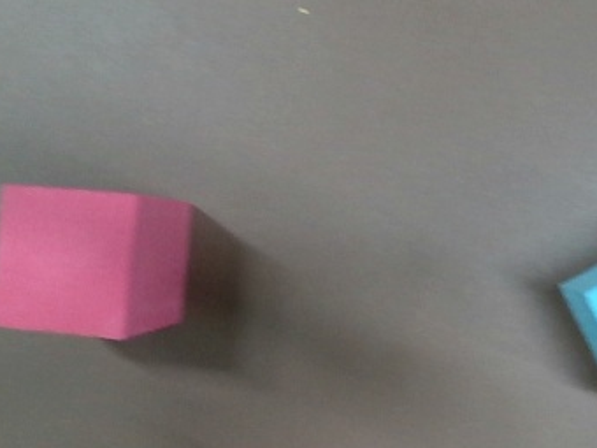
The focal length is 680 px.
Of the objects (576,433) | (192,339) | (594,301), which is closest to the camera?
(594,301)

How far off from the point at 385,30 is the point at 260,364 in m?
0.172

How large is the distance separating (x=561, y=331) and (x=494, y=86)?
12.0 centimetres

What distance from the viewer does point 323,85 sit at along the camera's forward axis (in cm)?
33.2

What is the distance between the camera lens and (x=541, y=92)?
309 millimetres

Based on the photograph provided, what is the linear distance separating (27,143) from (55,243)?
95 mm

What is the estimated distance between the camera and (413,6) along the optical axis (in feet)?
1.063

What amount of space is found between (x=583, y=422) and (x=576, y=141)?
13.2 cm

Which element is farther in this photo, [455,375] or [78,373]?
[78,373]

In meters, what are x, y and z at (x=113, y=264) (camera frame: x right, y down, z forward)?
(-0.073, 0.016, 0.287)

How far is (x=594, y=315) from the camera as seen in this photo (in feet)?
0.814

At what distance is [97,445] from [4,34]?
212 mm

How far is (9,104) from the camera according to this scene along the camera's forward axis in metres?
0.368

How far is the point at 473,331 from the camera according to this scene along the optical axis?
0.312m

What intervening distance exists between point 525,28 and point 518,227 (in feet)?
0.309

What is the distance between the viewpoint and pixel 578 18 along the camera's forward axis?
1.004 ft

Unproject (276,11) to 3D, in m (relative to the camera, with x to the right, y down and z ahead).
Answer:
(-0.010, -0.103, 0.339)

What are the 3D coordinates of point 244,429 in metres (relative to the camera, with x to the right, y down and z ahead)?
(-0.025, 0.100, 0.335)

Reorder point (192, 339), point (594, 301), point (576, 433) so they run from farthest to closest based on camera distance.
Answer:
point (192, 339), point (576, 433), point (594, 301)

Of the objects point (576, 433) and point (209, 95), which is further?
point (209, 95)

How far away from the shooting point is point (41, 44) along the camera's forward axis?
0.366 metres

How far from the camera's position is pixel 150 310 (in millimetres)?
309

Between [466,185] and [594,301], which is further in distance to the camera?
[466,185]
